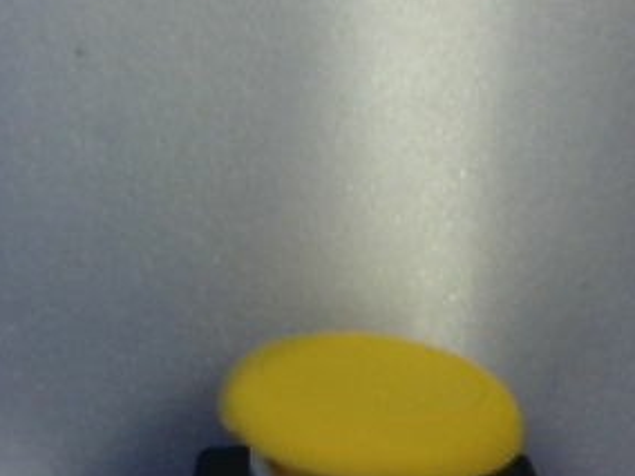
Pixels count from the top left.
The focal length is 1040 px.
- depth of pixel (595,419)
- Pixel (595,419) has a depth from the camera of 16.5 centimeters.
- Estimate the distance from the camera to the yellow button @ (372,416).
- The distance between the lens and the yellow button @ (372,416) is 14.4 centimeters.
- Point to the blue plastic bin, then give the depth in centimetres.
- I don't see any blue plastic bin in this image.
